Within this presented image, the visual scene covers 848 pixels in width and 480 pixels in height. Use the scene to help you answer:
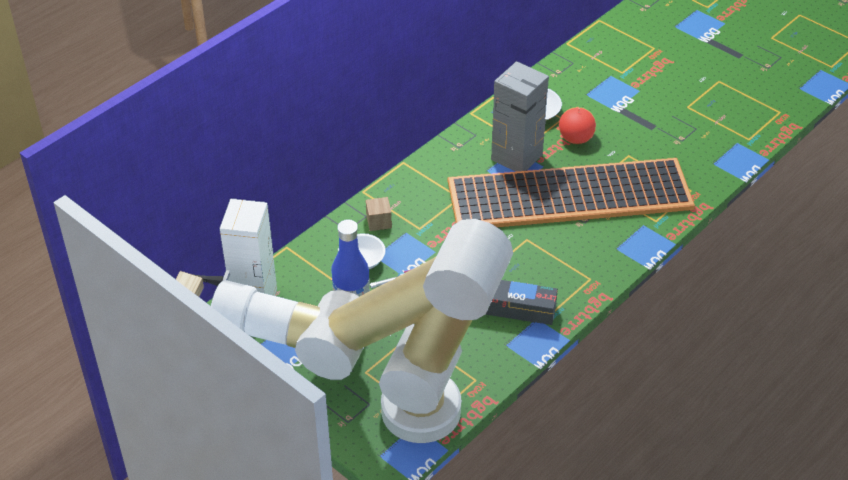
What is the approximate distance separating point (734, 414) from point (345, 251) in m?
1.316

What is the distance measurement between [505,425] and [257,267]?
104.5 centimetres

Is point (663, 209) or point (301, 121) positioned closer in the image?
point (663, 209)

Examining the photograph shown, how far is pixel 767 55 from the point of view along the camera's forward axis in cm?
281.2

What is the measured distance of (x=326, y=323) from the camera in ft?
6.960

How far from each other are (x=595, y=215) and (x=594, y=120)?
0.222 metres

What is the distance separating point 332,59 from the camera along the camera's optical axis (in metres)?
2.811

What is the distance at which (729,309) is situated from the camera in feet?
10.936

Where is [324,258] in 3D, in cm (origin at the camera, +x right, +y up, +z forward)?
(-17.5, -3.3, 241.2)

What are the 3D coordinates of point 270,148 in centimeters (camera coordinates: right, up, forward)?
(-31.3, 18.7, 280.1)

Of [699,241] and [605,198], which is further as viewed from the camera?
[699,241]

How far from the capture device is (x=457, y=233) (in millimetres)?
1896

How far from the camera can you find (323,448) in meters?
1.784

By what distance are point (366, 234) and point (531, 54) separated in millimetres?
1161

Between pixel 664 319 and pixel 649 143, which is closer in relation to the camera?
pixel 649 143

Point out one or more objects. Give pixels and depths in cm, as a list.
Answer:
- cube [378,214]: 243.4 cm
- keyboard [571,193]: 250.6 cm

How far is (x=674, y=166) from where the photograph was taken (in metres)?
2.555

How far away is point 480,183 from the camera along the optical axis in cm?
252.1
